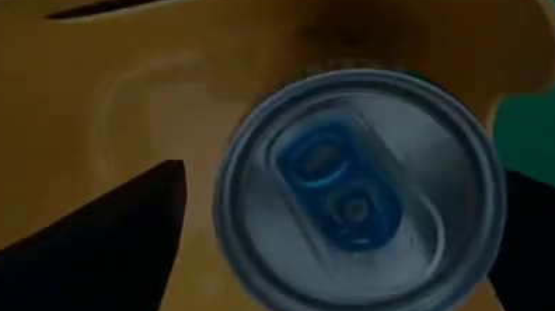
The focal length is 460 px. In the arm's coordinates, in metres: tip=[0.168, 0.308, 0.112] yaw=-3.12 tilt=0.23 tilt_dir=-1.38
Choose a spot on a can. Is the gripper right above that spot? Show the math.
Can: at (362, 191)
Going straight down, the gripper lands at: (318, 181)
Offset right in the image ≈ 0.005 m
Offset up in the image ≈ 0.008 m (as if seen from straight overhead; perspective puts the point's pixel below the landing spot)
Image right, in the arm's axes = (cos(yaw), sin(yaw)) = (cos(-3.12), sin(-3.12)) = (-1.000, -0.022)
Image up, in the arm's axes = (-sin(yaw), cos(yaw)) = (0.022, -1.000)
Move = offset right × image right + offset up × image up = 0.005 × (-1.000, -0.022) + 0.008 × (0.022, -1.000) = (-0.005, -0.008) m
New position = tip + move = (0.168, 0.308) + (-0.005, -0.008) = (0.163, 0.300) m
Distance to move = √((-0.005)² + (-0.008)²) = 0.009 m
Lined up (within 0.02 m)? 0.009 < 0.02, so yes
